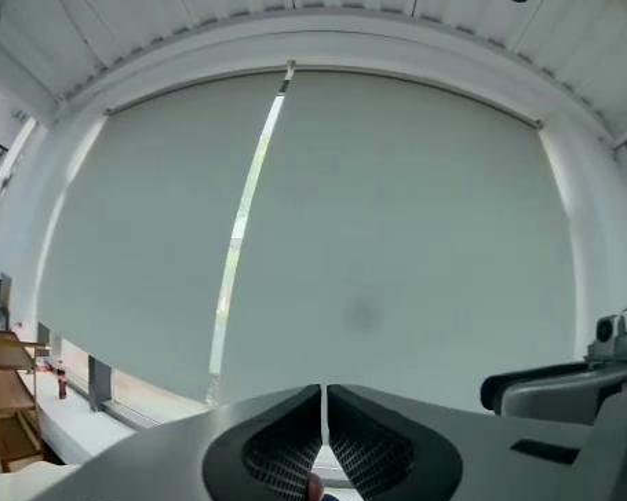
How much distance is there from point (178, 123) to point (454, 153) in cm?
153.0

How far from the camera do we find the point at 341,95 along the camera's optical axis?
1034 millimetres

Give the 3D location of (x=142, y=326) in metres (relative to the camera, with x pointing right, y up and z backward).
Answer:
(-0.733, -0.298, -0.703)

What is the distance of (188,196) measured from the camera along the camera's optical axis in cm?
88.2

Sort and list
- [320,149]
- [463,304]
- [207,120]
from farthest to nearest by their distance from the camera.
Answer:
[207,120] → [320,149] → [463,304]

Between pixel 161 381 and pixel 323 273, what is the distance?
31.11 inches

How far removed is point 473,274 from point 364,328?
1.620 ft

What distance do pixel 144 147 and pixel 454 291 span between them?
5.893 feet

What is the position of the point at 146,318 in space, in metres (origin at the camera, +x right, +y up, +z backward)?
(-0.710, -0.263, -0.713)

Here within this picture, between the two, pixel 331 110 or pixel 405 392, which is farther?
pixel 331 110

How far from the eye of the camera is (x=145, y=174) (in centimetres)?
96.8

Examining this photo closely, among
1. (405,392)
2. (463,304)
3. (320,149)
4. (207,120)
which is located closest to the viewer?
(405,392)

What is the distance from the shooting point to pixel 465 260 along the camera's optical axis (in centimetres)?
71.3

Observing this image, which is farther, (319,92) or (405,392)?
(319,92)

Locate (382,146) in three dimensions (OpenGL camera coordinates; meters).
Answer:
(0.308, 0.483, -0.897)

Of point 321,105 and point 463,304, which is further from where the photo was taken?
point 321,105

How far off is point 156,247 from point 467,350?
4.448 feet

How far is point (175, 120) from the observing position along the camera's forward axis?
1.09 m

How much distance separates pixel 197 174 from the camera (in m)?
0.92

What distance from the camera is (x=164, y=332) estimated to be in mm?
691

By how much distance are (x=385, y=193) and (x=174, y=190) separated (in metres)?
0.96

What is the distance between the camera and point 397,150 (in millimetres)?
887

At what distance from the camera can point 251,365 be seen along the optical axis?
64.0 cm
